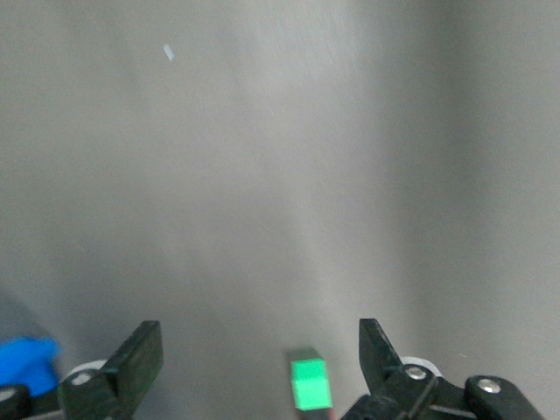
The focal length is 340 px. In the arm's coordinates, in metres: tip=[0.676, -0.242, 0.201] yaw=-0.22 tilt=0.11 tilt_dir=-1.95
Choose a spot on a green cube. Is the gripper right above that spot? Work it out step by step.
Green cube: at (309, 385)
Spot straight below the gripper: (276, 234)
Error right in the picture ≈ 0.033 m
Error up in the picture ≈ -0.164 m
Picture right, in the arm's axes = (cos(yaw), sin(yaw)) = (cos(-0.22), sin(-0.22)) = (0.976, -0.218)
Picture up, in the arm's axes = (-sin(yaw), cos(yaw)) = (0.218, 0.976)
Move = error right * picture right + error up * picture up = 0.033 * (0.976, -0.218) + (-0.164) * (0.218, 0.976) = (-0.004, -0.167) m
New position = tip + move = (0.676, -0.242) + (-0.004, -0.167) = (0.672, -0.409) m
Distance to move = sqrt((-0.004)^2 + (-0.167)^2) = 0.167 m
Lined up (within 0.02 m)? 0.167 >= 0.02, so no
